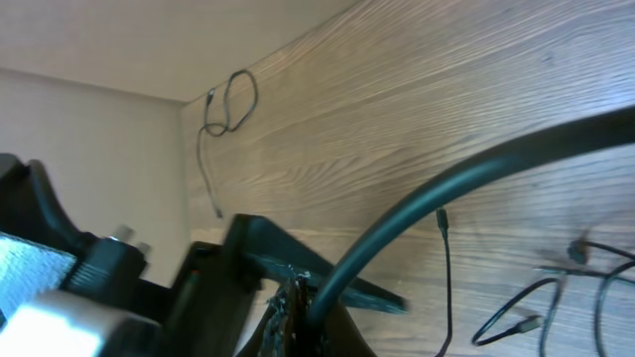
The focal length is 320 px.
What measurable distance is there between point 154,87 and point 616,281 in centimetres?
94.8

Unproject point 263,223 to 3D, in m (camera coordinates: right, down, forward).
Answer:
(-0.024, 0.022, 0.152)

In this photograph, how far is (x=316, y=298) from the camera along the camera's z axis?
0.074 meters

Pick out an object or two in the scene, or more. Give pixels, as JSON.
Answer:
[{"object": "cable", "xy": [476, 171]}]

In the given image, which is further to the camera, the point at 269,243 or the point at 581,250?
the point at 581,250

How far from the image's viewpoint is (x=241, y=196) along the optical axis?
783 millimetres

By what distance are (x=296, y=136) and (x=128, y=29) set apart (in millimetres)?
354

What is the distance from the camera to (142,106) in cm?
93.1

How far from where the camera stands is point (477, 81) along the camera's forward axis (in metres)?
0.409

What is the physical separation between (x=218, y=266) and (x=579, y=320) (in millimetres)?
401

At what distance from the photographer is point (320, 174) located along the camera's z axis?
1.969ft

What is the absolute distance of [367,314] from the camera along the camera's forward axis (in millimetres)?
533

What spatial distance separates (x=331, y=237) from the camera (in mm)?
585

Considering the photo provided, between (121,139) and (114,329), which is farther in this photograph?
(121,139)

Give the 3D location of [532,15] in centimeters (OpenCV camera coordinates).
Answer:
(25.1, -18.7, 36.8)

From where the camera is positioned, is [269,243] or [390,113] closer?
[269,243]

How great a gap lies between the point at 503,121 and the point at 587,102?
80 mm

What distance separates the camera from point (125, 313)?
9.3 centimetres
